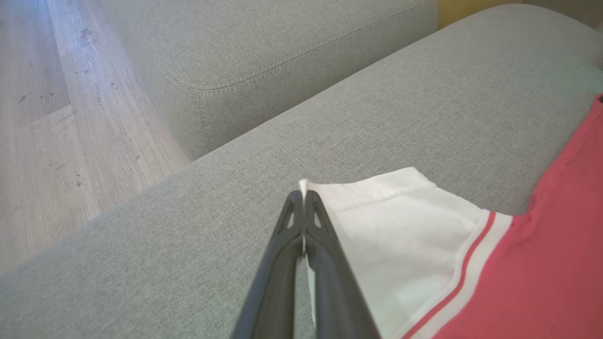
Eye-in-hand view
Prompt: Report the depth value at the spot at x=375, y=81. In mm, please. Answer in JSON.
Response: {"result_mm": 276}

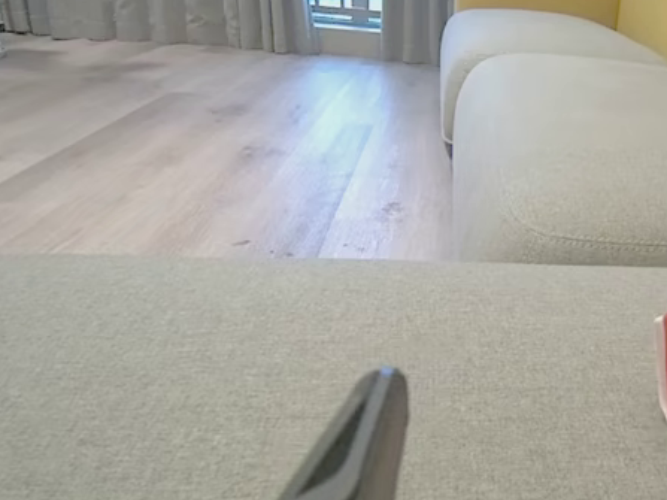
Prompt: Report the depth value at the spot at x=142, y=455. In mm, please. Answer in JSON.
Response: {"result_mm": 285}

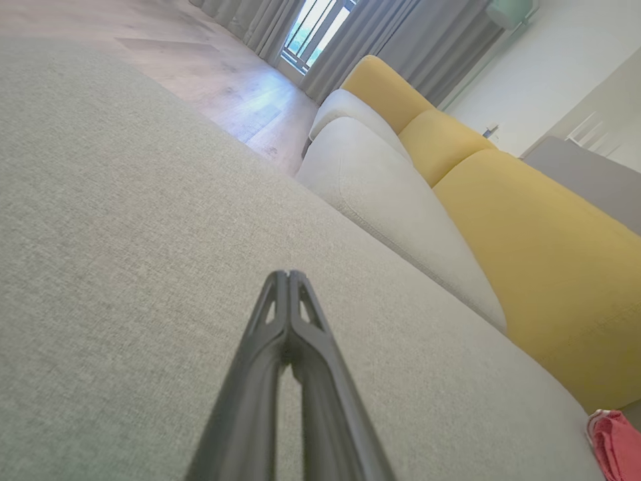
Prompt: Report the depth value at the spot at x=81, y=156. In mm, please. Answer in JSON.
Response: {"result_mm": 208}

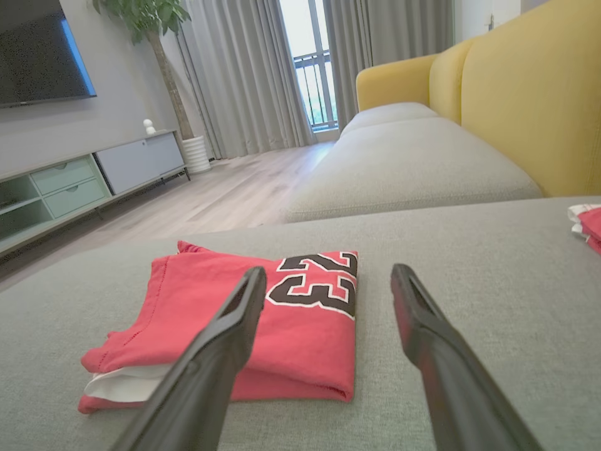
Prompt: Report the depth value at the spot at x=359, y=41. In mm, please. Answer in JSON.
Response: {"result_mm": 3275}

